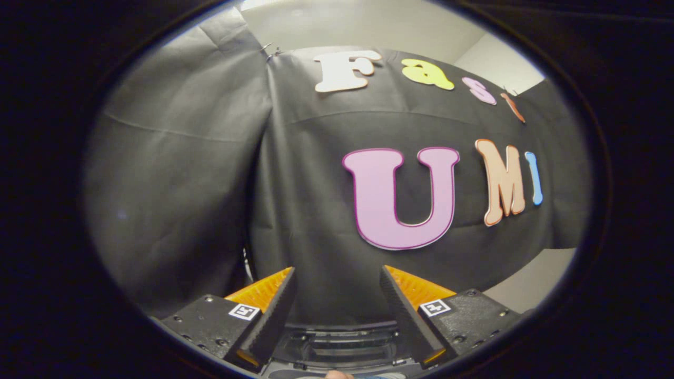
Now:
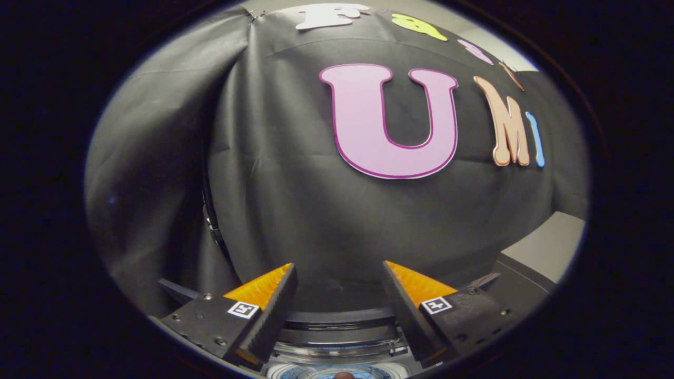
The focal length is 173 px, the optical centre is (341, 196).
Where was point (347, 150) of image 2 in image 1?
[365, 231]
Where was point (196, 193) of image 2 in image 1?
[240, 256]
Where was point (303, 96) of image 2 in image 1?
[329, 181]
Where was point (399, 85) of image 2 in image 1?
[408, 168]
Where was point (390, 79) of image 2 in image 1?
[401, 165]
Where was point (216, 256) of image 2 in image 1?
hidden
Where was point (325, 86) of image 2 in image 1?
[347, 173]
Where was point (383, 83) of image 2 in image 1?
[396, 169]
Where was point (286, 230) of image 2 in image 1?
[316, 286]
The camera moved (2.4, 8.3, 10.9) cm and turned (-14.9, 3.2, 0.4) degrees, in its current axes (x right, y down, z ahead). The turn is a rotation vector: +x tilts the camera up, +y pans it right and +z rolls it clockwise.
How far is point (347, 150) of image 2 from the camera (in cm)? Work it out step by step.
In image 1: (365, 231)
Lens distortion: too large to triangulate
Depth by eye: about 31.0 cm
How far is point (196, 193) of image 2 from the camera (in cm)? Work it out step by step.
In image 1: (240, 256)
Lens distortion: too large to triangulate
Depth by eye: about 25.2 cm
